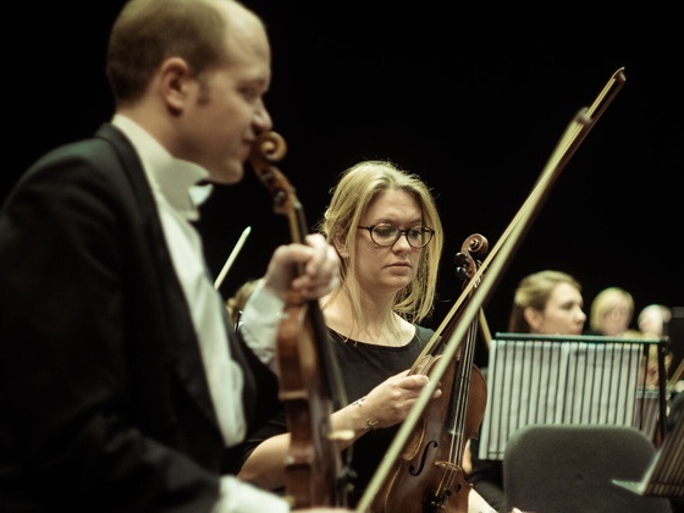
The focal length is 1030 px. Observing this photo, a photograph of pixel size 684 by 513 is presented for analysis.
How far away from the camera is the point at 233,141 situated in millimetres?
1437

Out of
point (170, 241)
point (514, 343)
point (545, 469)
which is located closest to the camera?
point (170, 241)

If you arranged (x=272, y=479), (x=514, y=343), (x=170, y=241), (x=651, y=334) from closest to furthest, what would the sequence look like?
(x=170, y=241)
(x=272, y=479)
(x=514, y=343)
(x=651, y=334)

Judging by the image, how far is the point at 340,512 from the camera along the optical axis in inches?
51.0

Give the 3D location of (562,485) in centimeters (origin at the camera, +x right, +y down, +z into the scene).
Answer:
(59, 62, 273)

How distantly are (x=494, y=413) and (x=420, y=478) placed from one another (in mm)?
1353

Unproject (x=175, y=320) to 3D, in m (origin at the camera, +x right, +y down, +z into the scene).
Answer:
(-0.21, 0.08, 1.30)

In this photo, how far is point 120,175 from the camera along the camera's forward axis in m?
1.31

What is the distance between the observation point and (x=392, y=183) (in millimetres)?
2461

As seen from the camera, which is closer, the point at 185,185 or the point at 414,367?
the point at 185,185

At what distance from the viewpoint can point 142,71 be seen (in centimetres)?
143

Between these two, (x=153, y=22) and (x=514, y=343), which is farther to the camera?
(x=514, y=343)

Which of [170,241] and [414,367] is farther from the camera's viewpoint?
[414,367]

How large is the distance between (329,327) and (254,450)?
400 millimetres

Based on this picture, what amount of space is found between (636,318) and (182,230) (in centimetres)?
655

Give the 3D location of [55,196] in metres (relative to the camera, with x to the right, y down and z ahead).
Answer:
(-0.34, -0.07, 1.24)

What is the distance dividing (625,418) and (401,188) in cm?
154

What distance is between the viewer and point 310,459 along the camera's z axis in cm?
137

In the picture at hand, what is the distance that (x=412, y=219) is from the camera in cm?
243

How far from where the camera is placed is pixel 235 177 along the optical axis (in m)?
1.50

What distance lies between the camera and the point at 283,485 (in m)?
2.18

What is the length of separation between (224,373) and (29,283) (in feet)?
0.96

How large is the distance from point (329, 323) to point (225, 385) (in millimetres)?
1035
